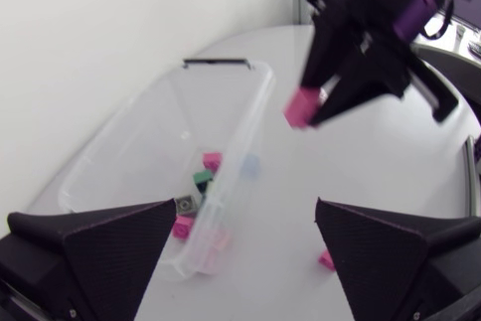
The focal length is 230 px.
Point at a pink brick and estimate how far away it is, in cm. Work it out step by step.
Location: (301, 108)
Edge pixels: (291, 125), (314, 89)
Apparent size = sqrt((314 - 291)^2 + (125 - 89)^2) = 43 px
True size: about 3.7 cm
Depth = focal length * true size / apparent size = 230 * 3.7 / 43 = 19.8 cm
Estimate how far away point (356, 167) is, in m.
0.376
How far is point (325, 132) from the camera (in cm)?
44.0
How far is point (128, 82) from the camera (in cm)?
59.2
